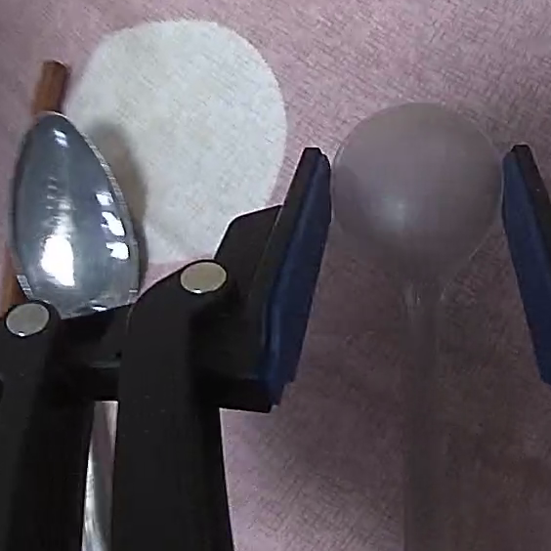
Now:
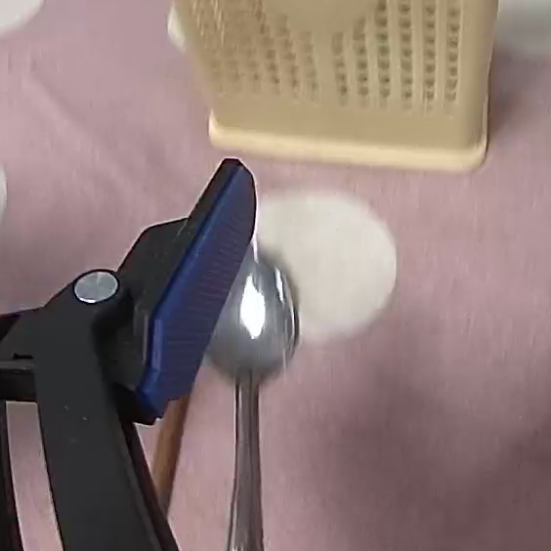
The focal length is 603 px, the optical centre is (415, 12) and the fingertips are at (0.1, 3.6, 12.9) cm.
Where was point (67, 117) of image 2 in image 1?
out of view
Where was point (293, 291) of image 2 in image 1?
[136, 188]
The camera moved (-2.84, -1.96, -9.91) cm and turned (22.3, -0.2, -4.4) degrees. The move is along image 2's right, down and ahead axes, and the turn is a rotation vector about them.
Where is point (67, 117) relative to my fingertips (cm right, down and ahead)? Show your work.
In image 1: out of view, so can't triangulate
Estimated depth ≈ 28.6 cm
Right of the camera ≈ -19.0 cm
Down from the camera ≈ 5.7 cm
Offset = (right, down, depth) − fingertips = (-19.0, 5.7, 28.6) − (0.1, 3.6, 12.9) = (-19.1, 2.1, 15.7) cm
Between the fingers? no
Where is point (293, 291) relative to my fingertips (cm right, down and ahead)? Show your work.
In image 1: (136, 188)
Lens distortion: large, but it has little effect on this depth
With the camera's turn undone = (136, 188) rotated by (-22.3, 0.2, 4.4) degrees = (53, 462)
Disparity in x = 53 − 293 = -240 px
Pixels from centre = 53 − 415 = -362 px
Depth = (focal length × move right − pixels from centre × move ahead) / disparity = (603 × (-2.84) − (-362) × (-9.91)) / (-240) = (-1712.52 − 3587.42) / (-240) = -5299.94 / (-240) = 22.1 cm
Right of the camera ≈ -4.9 cm
Down from the camera ≈ 11.3 cm
Offset = (right, down, depth) − fingertips = (-4.9, 11.3, 22.1) − (0.1, 3.6, 12.9) = (-5.0, 7.7, 9.2) cm
Between the fingers? no
